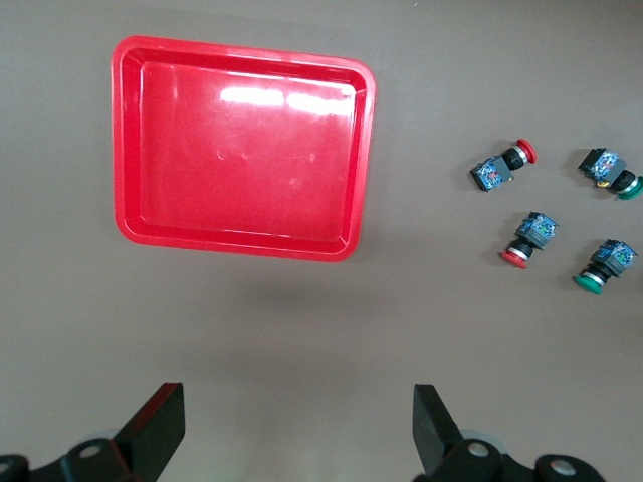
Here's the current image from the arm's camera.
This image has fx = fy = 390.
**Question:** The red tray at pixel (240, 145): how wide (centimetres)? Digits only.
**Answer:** 33.1

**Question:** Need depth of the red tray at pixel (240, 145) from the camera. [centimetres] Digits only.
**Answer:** 52.9

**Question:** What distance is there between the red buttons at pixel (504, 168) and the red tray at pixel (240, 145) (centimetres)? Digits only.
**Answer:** 35.5

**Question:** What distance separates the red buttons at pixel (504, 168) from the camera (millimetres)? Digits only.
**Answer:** 514

